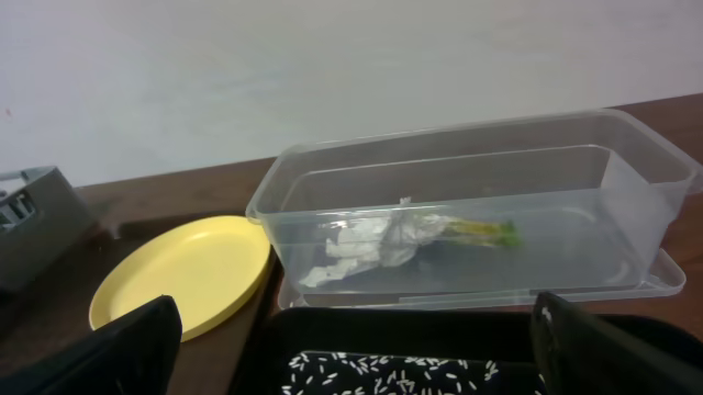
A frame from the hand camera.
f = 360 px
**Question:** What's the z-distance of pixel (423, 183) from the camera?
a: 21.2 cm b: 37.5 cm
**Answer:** b: 37.5 cm

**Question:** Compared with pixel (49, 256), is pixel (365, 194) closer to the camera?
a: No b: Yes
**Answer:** b: Yes

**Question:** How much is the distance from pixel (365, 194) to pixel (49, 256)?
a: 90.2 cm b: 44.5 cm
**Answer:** b: 44.5 cm

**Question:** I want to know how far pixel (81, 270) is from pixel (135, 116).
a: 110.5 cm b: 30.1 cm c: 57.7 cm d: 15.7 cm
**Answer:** b: 30.1 cm

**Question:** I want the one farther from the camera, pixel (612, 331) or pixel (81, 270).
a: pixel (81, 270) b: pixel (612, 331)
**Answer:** a: pixel (81, 270)

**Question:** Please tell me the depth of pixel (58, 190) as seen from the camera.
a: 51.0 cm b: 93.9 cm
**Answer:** a: 51.0 cm

